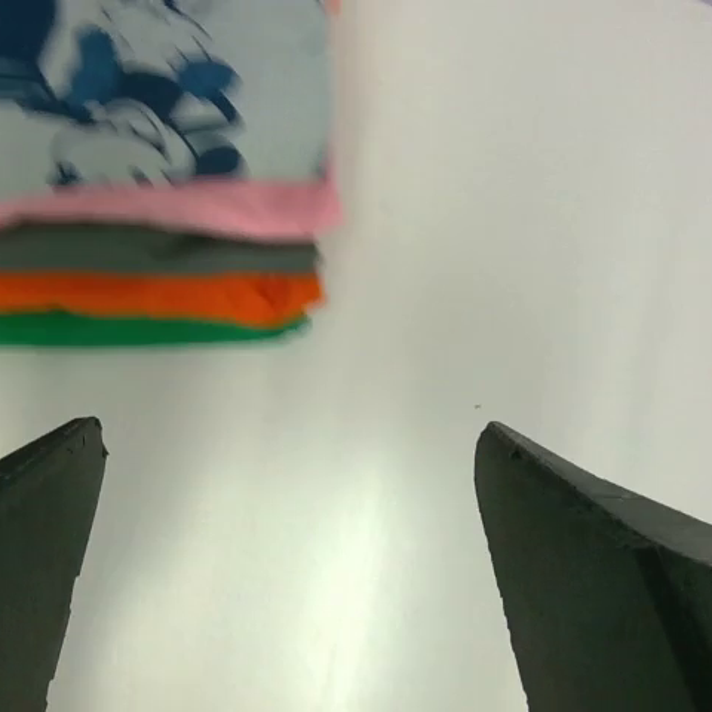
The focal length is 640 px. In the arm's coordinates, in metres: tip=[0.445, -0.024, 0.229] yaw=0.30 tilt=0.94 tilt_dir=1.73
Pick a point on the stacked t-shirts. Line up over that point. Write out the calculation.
Stacked t-shirts: at (73, 245)
Going straight down, the gripper lands at: (205, 412)
Offset right in the image ≈ -0.064 m
Offset up in the image ≈ 0.074 m
Image right, in the arm's axes = (cos(yaw), sin(yaw)) = (cos(0.30), sin(0.30)) = (0.955, 0.296)
Image up, in the arm's axes = (-sin(yaw), cos(yaw)) = (-0.296, 0.955)
Move = offset right · image right + offset up · image up = -0.064 · (0.955, 0.296) + 0.074 · (-0.296, 0.955) = (-0.083, 0.052) m
Target = tip + move = (0.445, -0.024) + (-0.083, 0.052) = (0.362, 0.028) m
Length of the move = √((-0.083)² + 0.052²) = 0.098 m
Already lined up (within 0.02 m)? 0.098 ≥ 0.02, so no
